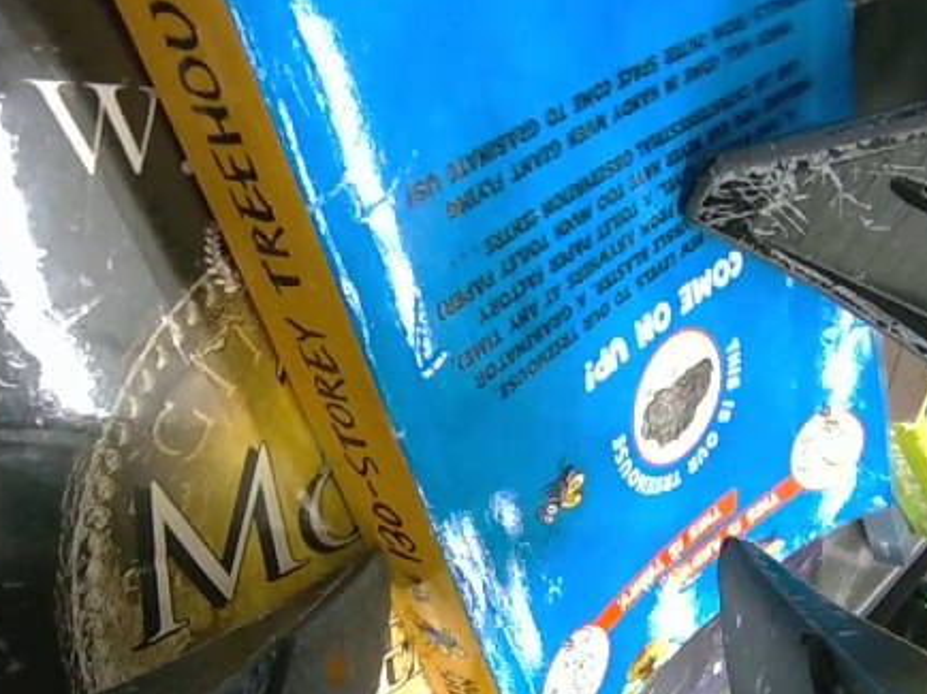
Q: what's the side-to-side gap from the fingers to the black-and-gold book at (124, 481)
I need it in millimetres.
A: left 55 millimeters
